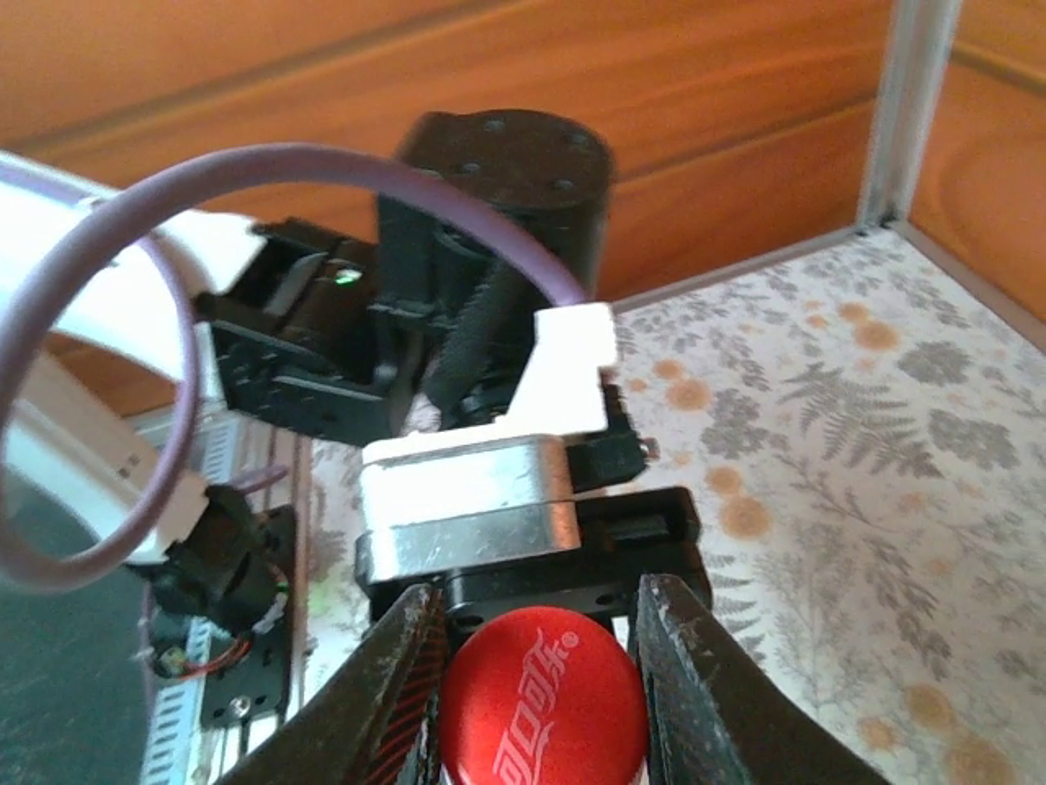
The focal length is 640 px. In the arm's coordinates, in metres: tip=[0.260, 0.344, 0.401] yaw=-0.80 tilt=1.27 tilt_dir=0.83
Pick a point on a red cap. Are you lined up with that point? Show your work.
Red cap: pixel (540, 707)
Where the gripper would land if it went straight down: below the picture
Offset right in the picture ≈ 0.003 m
Offset up in the picture ≈ -0.020 m (measured parallel to the ground, though from here the point appears above the landing spot)
Picture right, in the arm's axes = (cos(yaw), sin(yaw)) = (cos(-0.80), sin(-0.80)) = (0.697, -0.717)
Picture up, in the arm's axes = (-sin(yaw), cos(yaw)) = (0.717, 0.697)
Move = offset right * picture right + offset up * picture up = 0.003 * (0.697, -0.717) + (-0.020) * (0.717, 0.697) = (-0.012, -0.016) m
Goal = tip + move = (0.260, 0.344) + (-0.012, -0.016) = (0.248, 0.328) m
Distance to move = sqrt((-0.012)^2 + (-0.016)^2) = 0.02000 m
Lined up (within 0.02 m)? 0.02000 >= 0.02, so no
